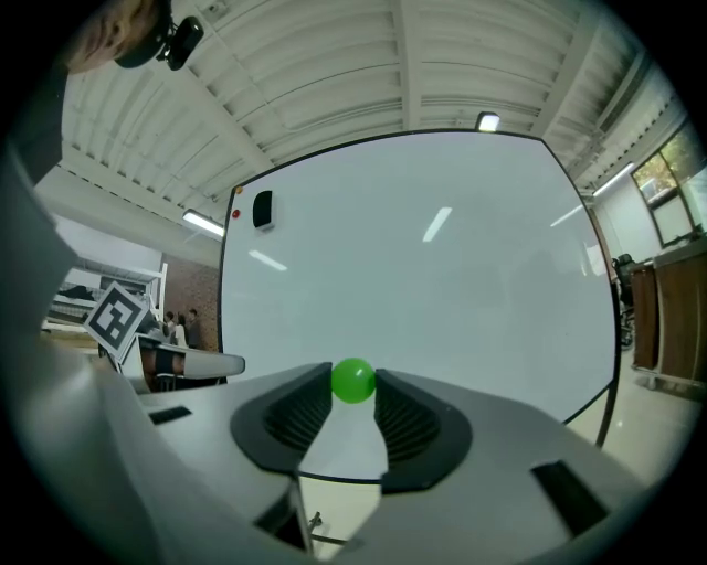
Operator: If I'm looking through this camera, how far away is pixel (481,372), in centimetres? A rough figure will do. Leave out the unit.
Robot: 25
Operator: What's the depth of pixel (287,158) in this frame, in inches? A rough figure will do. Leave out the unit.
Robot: 61
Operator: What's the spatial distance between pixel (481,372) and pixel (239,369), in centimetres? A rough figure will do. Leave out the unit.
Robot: 40
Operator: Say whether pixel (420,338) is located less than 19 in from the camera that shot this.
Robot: Yes
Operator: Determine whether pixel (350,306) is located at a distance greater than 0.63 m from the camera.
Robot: No
